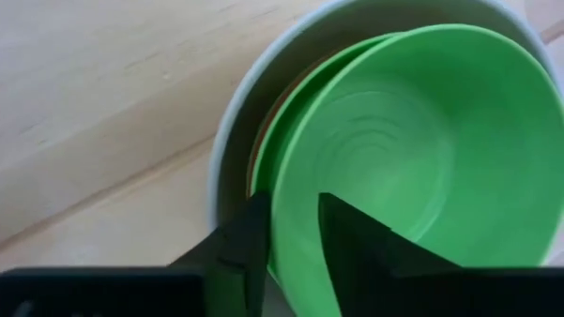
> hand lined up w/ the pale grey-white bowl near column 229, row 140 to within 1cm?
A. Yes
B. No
B.
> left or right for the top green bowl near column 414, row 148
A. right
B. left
A.
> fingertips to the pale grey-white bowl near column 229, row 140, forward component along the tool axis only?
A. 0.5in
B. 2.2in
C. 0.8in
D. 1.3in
B.
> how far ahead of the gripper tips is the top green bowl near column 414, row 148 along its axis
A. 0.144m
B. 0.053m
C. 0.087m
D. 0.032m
B.
